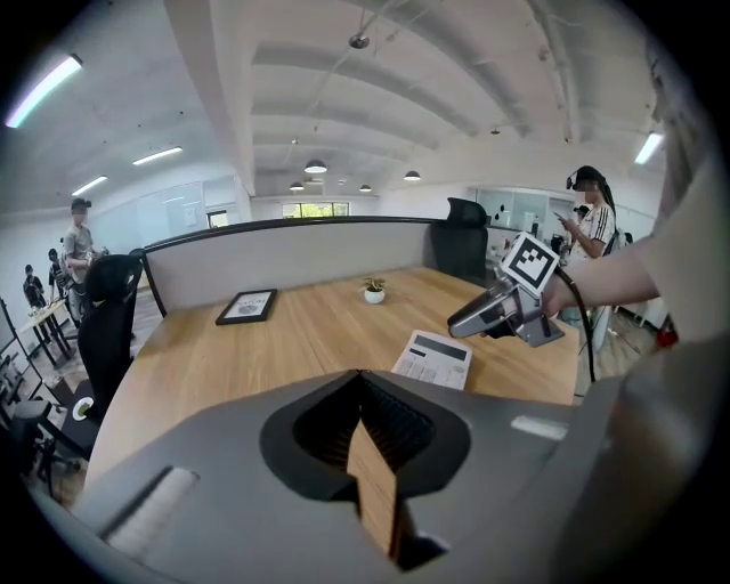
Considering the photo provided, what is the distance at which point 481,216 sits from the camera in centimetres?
93.9

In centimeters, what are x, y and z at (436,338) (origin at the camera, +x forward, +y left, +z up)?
(32.7, -15.0, -9.7)

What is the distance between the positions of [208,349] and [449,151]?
22.273 ft

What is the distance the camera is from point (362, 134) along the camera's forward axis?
3.980 m

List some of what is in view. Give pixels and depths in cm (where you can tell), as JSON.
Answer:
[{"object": "calculator", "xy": [432, 358], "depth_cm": 29.0}, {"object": "person", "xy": [593, 228]}, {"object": "curved partition", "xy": [309, 251], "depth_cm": 65.8}]

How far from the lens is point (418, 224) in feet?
2.900

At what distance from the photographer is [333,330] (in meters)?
0.421

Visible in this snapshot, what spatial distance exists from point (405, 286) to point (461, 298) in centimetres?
21.8

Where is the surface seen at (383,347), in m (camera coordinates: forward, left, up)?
(0.365, -0.047, -0.125)

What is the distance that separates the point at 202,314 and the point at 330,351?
1.591 feet

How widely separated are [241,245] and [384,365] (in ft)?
1.968

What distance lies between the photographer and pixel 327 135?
152.30 inches

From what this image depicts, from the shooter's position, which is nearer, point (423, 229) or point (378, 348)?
point (378, 348)

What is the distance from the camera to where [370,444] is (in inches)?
7.24

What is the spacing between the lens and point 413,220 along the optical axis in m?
0.870

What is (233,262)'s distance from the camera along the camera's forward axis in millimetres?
531

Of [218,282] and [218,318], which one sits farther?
[218,282]

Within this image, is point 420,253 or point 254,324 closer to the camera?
point 254,324
